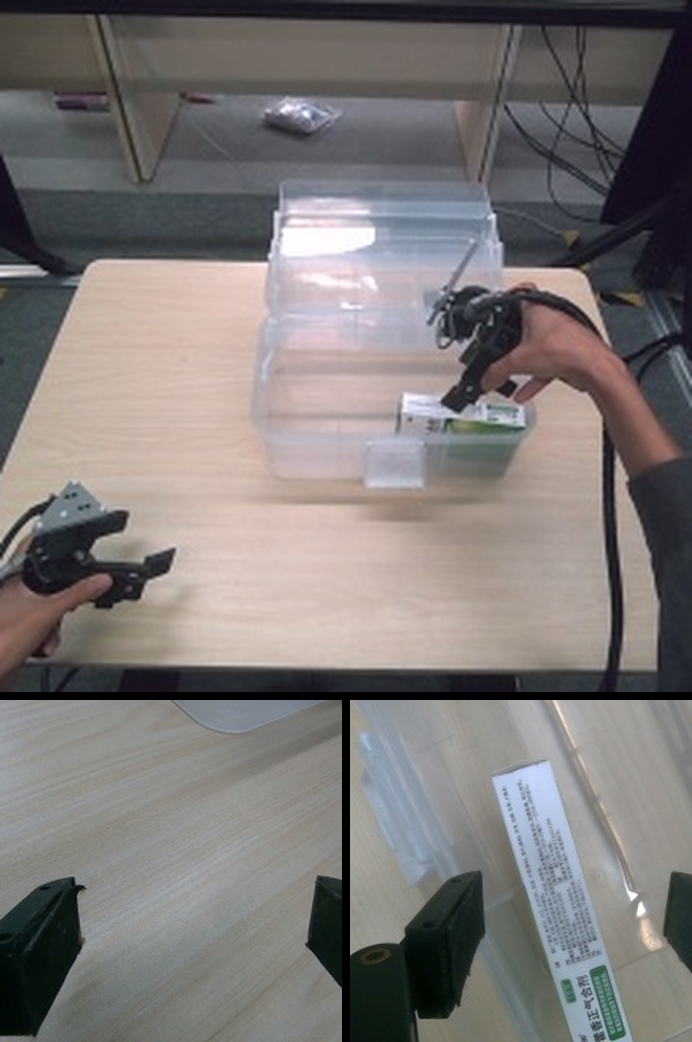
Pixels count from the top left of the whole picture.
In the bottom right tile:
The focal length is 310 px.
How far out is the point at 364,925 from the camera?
0.812 ft

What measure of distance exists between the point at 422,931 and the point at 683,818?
0.729 feet

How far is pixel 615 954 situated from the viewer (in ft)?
0.784

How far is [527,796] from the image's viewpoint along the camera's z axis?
138mm

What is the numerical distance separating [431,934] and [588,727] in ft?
0.693

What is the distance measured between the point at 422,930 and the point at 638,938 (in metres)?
0.205

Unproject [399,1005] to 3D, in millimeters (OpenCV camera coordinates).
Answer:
(-21, 24, 56)

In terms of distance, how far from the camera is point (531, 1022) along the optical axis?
0.146 m

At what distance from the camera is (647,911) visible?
0.770 feet

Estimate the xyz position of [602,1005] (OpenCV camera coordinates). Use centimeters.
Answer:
(3.6, 5.8, 13.1)

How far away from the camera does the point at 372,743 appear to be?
0.462ft

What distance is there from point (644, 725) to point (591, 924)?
17.4cm

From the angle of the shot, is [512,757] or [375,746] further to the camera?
[512,757]

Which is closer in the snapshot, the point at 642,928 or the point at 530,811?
the point at 530,811

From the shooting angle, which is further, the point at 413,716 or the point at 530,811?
the point at 413,716

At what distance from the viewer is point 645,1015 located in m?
0.241

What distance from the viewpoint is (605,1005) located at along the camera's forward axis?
13.1 cm
